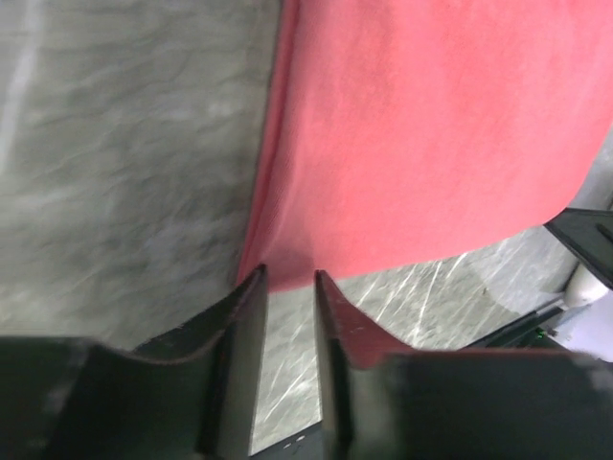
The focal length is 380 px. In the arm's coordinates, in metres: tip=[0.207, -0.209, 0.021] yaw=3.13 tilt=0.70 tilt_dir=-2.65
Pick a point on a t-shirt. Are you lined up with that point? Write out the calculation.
T-shirt: at (431, 126)
Going straight down, the gripper lands at: (282, 269)
Gap right in the image: about 0.069 m
Gap up in the image: about 0.050 m
Image right, in the arm's axes = (cos(yaw), sin(yaw)) = (cos(3.13), sin(3.13)) = (-1.000, 0.012)
Image up, in the arm's axes = (-sin(yaw), cos(yaw)) = (-0.012, -1.000)
Move = gap right * image right + gap up * image up = 0.069 * (-1.000, 0.012) + 0.050 * (-0.012, -1.000) = (-0.070, -0.049) m
New position = tip + move = (0.207, -0.209) + (-0.070, -0.049) = (0.137, -0.258) m
Distance to move = sqrt((-0.070)^2 + (-0.049)^2) = 0.085 m
Lined up (within 0.02 m)? 0.085 >= 0.02, so no
